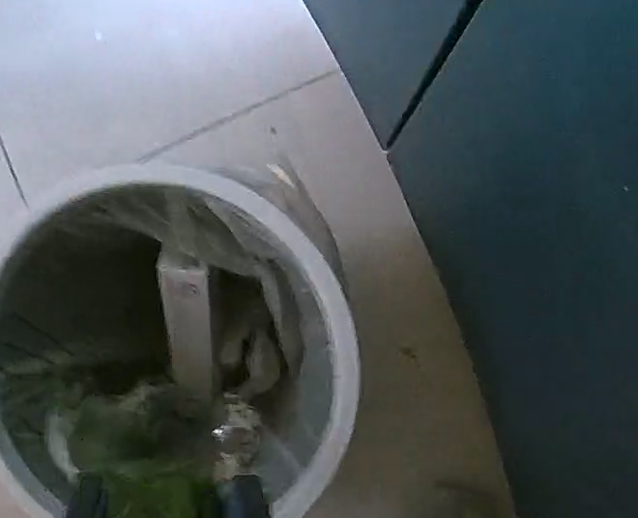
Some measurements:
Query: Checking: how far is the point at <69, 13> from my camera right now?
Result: 0.607 m
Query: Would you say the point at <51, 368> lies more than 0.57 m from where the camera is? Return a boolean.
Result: false
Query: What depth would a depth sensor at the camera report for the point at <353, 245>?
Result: 0.593 m
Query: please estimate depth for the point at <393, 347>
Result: 0.591 m
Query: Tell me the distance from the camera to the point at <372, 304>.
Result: 0.592 m
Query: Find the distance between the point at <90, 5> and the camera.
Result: 0.607 m
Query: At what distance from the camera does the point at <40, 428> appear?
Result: 0.380 m
